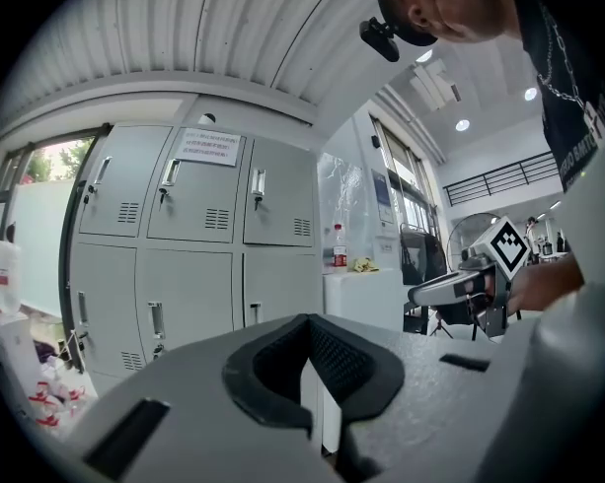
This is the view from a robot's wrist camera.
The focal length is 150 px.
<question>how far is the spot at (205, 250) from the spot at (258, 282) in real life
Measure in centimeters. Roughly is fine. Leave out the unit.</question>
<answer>19</answer>
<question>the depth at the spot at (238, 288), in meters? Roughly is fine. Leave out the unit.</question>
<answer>0.42</answer>
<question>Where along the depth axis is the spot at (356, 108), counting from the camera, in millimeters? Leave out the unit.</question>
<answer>1084</answer>
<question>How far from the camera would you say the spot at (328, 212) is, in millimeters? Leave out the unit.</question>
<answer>732</answer>
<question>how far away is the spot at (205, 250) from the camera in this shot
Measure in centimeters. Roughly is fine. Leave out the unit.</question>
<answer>40</answer>
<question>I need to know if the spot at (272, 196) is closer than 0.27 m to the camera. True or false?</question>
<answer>False</answer>
